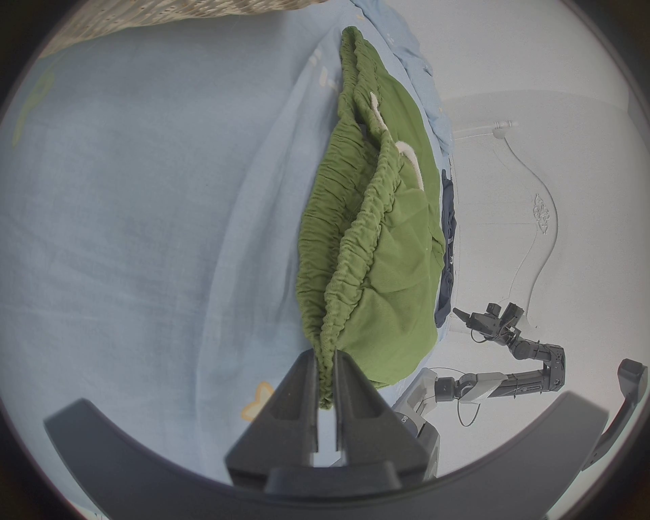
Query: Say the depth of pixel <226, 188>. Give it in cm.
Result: 6.6 centimetres
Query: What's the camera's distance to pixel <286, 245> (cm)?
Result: 9.1 centimetres
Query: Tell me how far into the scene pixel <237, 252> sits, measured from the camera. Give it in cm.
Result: 7.2 centimetres
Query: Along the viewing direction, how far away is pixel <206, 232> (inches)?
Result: 2.4 inches
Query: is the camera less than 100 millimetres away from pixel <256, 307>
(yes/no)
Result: yes
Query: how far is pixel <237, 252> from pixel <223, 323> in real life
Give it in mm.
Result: 32 millimetres
